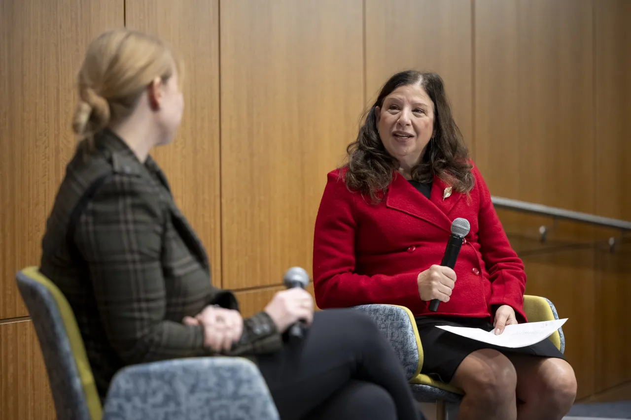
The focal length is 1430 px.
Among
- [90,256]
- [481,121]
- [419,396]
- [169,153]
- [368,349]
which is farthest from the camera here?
[481,121]

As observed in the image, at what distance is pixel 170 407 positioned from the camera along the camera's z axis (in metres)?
2.53

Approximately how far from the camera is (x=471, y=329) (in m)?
4.14

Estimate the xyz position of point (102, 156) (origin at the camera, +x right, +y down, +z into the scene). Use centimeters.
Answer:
(-40, -10, 269)

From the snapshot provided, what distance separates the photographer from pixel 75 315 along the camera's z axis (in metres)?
2.71

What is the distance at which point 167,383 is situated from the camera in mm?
2506

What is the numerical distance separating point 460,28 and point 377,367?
4.96 m

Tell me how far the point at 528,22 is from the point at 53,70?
447cm

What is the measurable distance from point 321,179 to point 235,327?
149 inches

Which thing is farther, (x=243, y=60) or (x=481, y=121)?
(x=481, y=121)

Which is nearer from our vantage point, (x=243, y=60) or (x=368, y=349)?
(x=368, y=349)

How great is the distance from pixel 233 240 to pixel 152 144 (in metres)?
2.96

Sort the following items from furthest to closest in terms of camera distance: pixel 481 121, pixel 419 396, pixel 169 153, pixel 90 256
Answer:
pixel 481 121 → pixel 169 153 → pixel 419 396 → pixel 90 256

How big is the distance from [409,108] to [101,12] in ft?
3.70

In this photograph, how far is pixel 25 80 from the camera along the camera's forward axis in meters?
4.59

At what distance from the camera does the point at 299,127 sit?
6305 mm

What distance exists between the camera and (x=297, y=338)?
114 inches

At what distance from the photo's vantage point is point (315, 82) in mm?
6395

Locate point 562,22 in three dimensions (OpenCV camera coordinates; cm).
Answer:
(156, -118, 903)

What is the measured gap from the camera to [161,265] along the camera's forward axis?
9.00ft

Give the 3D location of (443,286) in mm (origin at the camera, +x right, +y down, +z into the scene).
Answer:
(372, 221, 4137)

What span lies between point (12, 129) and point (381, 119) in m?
1.21

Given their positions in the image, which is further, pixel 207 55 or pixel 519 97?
pixel 519 97
